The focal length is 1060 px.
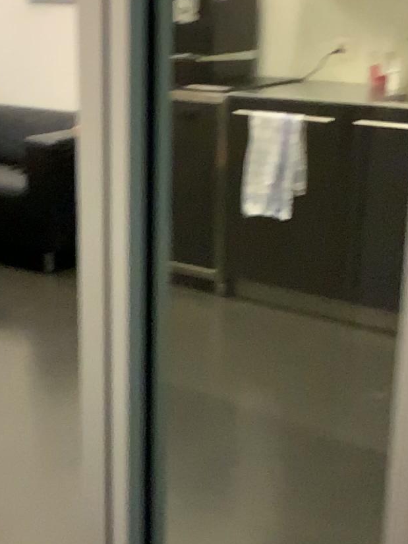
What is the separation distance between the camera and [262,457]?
3151 mm

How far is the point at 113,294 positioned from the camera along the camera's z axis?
4.80 feet

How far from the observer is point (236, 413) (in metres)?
3.45

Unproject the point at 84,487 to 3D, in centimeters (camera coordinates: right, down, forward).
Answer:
(-33, 59, 287)

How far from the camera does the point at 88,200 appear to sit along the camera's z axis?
4.83 feet

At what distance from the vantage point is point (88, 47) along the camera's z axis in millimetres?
1360

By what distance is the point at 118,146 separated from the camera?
4.56 ft

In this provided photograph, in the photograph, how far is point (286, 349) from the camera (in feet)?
13.2

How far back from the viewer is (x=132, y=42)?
135 centimetres

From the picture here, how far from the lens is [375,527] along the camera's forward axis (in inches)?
108
